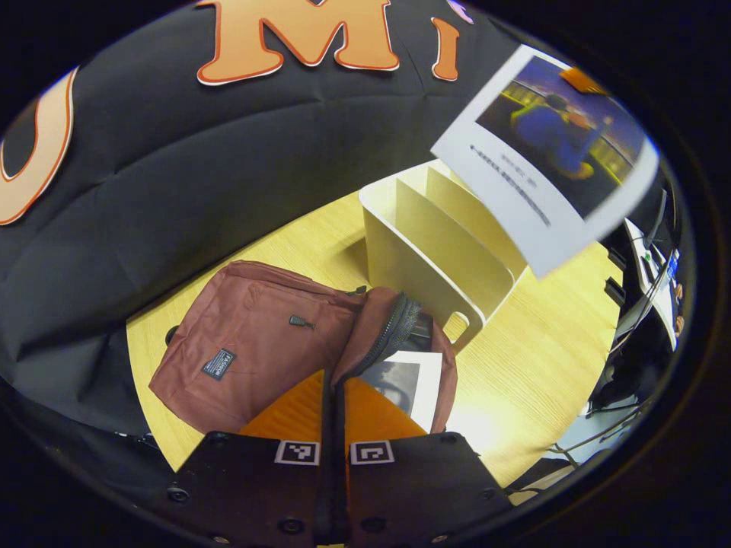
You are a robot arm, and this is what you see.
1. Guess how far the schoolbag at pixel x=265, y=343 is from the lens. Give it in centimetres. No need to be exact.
Approx. 31 cm
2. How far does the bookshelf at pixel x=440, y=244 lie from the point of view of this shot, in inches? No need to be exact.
Approx. 15 in
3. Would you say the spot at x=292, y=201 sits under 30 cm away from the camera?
No
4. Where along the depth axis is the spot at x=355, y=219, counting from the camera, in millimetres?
Approx. 575 mm
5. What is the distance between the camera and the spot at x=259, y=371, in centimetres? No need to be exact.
Approx. 28 cm
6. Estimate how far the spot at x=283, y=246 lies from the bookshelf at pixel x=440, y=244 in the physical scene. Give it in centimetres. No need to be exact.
Approx. 33 cm
